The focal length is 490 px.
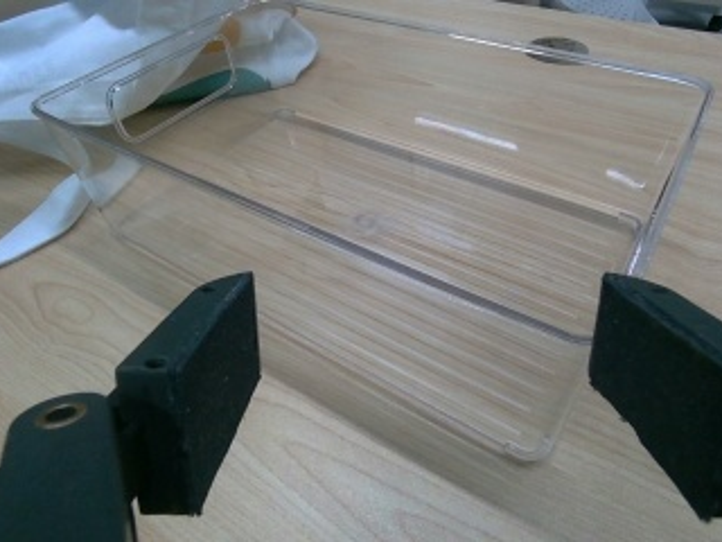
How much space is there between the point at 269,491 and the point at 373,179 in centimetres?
18.5

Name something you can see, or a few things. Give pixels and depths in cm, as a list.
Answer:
- tray [628, 222]: 25.3 cm

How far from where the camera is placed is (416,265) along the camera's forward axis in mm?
246

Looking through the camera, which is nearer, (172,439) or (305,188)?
(172,439)

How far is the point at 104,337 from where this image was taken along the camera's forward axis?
9.11 inches

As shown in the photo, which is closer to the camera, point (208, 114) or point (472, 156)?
point (472, 156)

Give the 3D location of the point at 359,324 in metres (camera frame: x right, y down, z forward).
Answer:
(0.000, 0.024, 0.224)

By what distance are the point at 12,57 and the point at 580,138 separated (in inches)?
15.36

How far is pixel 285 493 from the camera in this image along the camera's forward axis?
0.576ft

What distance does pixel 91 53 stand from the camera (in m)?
0.334

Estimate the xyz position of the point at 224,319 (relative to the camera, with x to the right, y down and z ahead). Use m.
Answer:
(-0.023, 0.008, 0.083)

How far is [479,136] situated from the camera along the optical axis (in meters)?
0.319

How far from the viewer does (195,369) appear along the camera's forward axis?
0.072m

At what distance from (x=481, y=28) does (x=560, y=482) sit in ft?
1.335

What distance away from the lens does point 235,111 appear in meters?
0.366

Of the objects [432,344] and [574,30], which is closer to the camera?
[432,344]

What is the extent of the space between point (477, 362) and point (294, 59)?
0.294 meters

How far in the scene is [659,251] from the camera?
0.777ft
